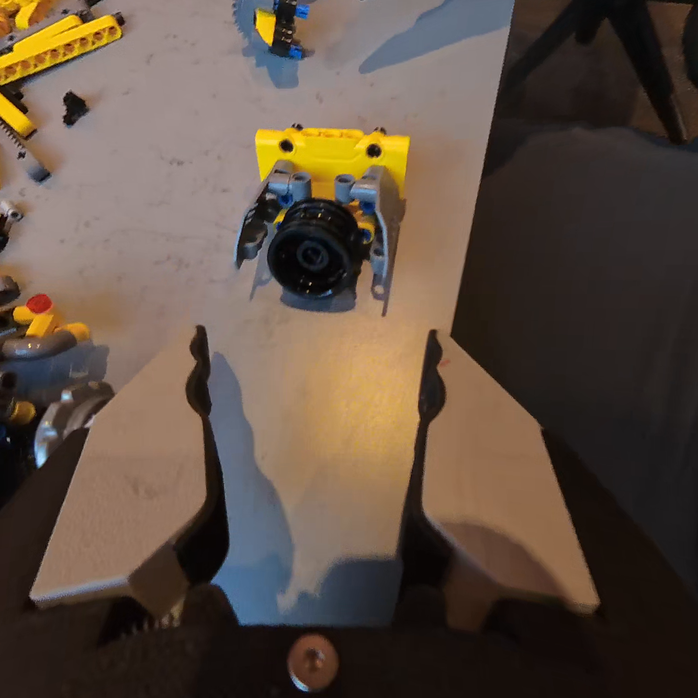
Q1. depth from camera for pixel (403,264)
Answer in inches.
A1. Roughly 6.7 inches from the viewpoint.

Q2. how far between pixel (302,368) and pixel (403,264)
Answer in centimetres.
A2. That's roughly 5.8 centimetres.

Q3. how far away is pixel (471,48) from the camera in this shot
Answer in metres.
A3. I'd say 0.204 metres.

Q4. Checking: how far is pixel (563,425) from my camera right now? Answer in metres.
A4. Roughly 0.236 metres from the viewpoint.

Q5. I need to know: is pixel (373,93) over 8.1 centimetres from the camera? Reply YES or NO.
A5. YES

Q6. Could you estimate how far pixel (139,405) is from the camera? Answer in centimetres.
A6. Depth: 9.2 centimetres.

